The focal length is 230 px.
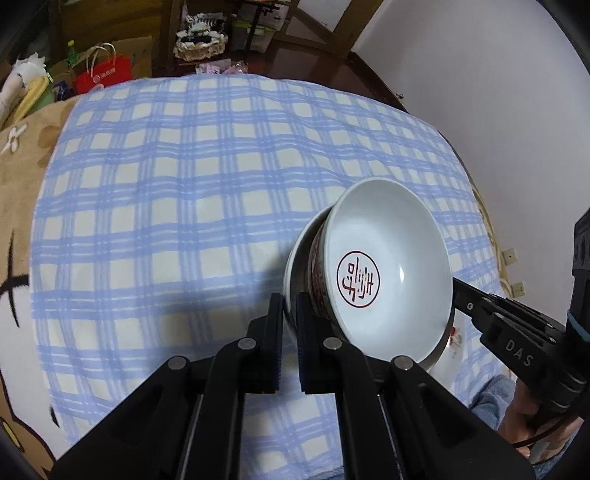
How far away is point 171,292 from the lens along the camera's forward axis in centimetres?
18.2

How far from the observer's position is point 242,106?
0.941 ft

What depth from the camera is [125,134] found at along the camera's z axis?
213mm

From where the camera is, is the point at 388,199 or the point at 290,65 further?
the point at 290,65

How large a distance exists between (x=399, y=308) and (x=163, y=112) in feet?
1.18

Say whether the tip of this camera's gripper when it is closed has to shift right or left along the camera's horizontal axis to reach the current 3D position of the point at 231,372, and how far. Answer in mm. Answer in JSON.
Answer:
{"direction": "left", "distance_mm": 19}

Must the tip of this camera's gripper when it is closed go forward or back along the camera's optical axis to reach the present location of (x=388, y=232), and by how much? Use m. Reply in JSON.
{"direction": "forward", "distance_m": 0.031}

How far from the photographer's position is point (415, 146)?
399mm

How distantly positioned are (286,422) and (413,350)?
14.3 centimetres

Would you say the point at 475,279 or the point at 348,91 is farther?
the point at 348,91

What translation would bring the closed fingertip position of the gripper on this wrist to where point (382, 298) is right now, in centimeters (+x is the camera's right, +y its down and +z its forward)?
(6.8, 0.9, 2.8)

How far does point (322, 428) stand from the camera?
17.7cm

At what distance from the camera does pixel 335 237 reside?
148mm

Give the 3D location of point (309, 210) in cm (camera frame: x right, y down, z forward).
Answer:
(1.9, -3.4, 25.6)

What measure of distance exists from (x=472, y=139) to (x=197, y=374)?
1.55 metres

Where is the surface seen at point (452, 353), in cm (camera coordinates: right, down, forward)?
(23.0, 16.2, 23.6)

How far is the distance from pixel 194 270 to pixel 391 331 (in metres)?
0.17

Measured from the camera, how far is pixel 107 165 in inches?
7.53

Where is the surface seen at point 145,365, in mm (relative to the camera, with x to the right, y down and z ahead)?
(-132, 112, 151)

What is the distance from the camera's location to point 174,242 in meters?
0.20

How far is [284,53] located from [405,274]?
5.939 ft

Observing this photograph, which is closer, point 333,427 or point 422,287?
point 422,287

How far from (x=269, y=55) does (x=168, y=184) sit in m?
1.57

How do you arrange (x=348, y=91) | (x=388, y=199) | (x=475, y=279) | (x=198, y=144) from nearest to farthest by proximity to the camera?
(x=388, y=199), (x=198, y=144), (x=475, y=279), (x=348, y=91)

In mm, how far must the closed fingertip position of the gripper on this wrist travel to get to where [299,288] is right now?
15

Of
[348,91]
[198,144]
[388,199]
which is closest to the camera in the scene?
[388,199]

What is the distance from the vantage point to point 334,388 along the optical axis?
67 mm
